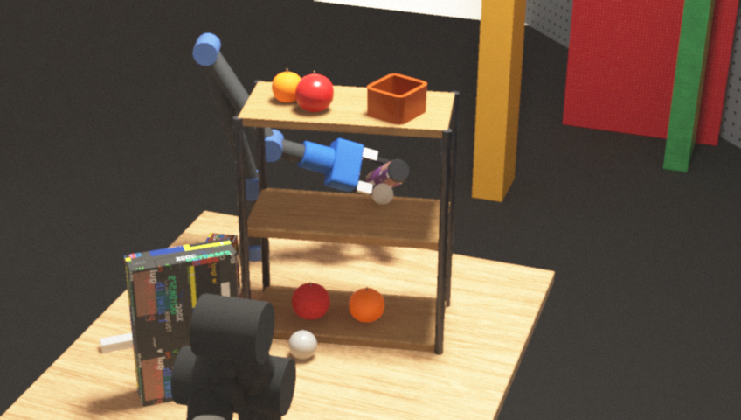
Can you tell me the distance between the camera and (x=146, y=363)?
2293 mm

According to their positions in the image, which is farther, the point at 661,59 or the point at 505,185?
the point at 661,59

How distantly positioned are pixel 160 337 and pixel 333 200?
47.4cm

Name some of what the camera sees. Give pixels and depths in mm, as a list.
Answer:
- box [171,305]: 2257 mm
- can [390,174]: 2675 mm

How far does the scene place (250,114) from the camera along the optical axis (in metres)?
2.331

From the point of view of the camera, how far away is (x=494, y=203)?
16.205ft

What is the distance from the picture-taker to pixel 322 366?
245.7 centimetres

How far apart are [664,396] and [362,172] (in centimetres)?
180.8

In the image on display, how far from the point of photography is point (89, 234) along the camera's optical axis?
4.694 metres

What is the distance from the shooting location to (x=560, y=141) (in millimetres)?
5464

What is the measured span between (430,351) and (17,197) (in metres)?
2.921

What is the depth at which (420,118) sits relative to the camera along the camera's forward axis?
2318 mm

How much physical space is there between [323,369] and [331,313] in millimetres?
179

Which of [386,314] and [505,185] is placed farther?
[505,185]

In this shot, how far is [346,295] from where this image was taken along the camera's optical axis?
266.0 centimetres

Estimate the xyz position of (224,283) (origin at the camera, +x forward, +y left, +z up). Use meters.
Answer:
(2.274, 0.268, -0.134)

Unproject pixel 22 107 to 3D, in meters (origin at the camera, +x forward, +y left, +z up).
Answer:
(5.767, 1.617, 0.477)
